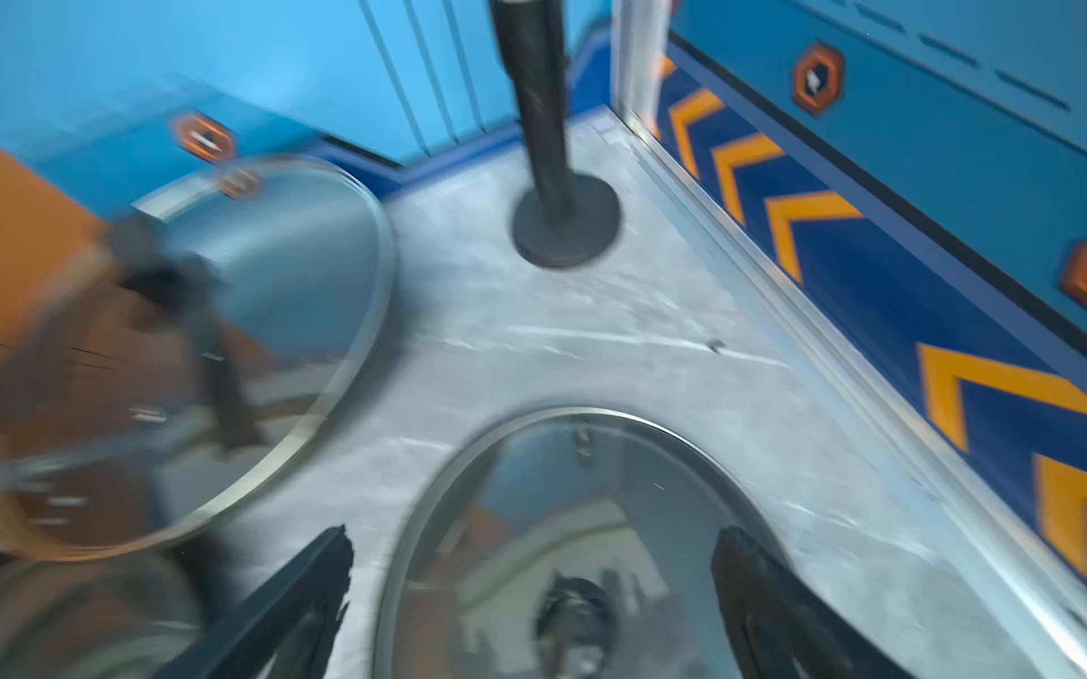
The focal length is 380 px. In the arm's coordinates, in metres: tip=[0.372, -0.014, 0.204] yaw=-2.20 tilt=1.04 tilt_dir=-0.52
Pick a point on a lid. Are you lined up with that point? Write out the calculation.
Lid: at (549, 571)
Where the gripper would land if lowered vertically: (584, 575)
Error right in the picture ~ -0.022 m
Error up in the picture ~ 0.001 m
Picture right, in the arm's axes = (cos(yaw), sin(yaw)) = (cos(-2.20), sin(-2.20)) = (-0.589, -0.808)
Picture up, in the arm's axes = (-sin(yaw), cos(yaw)) = (0.808, -0.589)
Move = error right * picture right + error up * picture up = -0.022 * (-0.589, -0.808) + 0.001 * (0.808, -0.589) = (0.014, 0.017) m
Goal = tip + move = (0.372, -0.014) + (0.014, 0.017) = (0.386, 0.003) m
Distance to move = sqrt(0.014**2 + 0.017**2) = 0.022 m
Lined up (within 0.02 m)? 0.022 >= 0.02, so no
